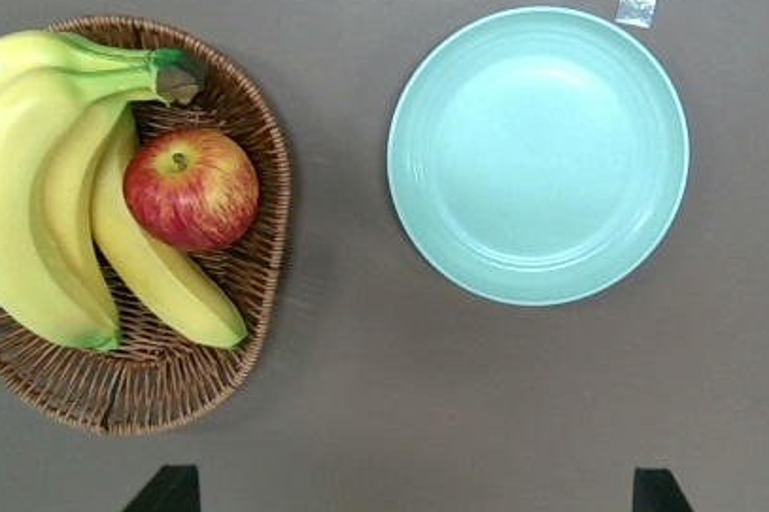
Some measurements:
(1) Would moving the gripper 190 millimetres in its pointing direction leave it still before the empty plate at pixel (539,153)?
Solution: yes
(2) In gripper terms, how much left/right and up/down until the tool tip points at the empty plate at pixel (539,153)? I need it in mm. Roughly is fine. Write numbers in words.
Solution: sixty millimetres right, then sixty-eight millimetres up
